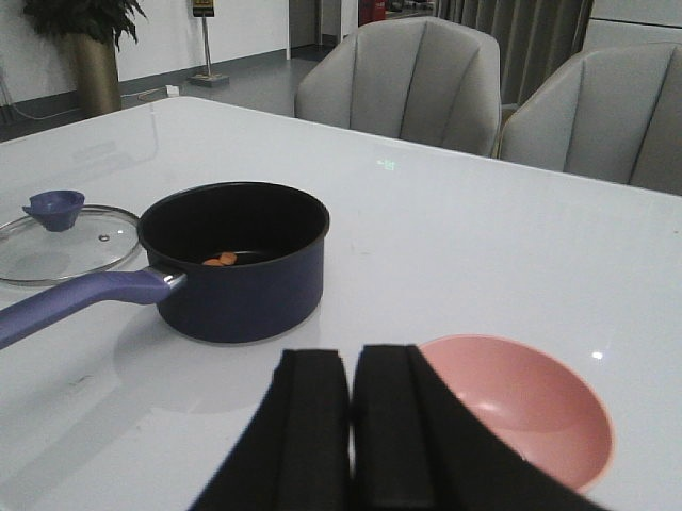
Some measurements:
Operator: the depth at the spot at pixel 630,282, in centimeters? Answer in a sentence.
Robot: Seen from the camera, the spot at pixel 630,282 lies at a depth of 56.6 cm.
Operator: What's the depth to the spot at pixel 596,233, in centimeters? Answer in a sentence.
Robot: From where the picture was taken, the spot at pixel 596,233 is about 66.0 cm away.
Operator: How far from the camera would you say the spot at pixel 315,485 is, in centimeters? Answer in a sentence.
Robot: From where the picture was taken, the spot at pixel 315,485 is about 7.1 cm away.
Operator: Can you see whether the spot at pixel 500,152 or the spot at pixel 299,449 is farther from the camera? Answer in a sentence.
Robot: Comparing the spot at pixel 299,449 and the spot at pixel 500,152, the more distant object is the spot at pixel 500,152.
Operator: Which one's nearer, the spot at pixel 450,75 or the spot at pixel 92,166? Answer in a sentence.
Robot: From the camera's viewpoint, the closer of the spot at pixel 450,75 and the spot at pixel 92,166 is the spot at pixel 92,166.
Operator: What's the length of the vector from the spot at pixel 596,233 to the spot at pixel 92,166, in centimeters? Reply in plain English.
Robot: Straight-line distance, the spot at pixel 596,233 to the spot at pixel 92,166: 71.8 cm.
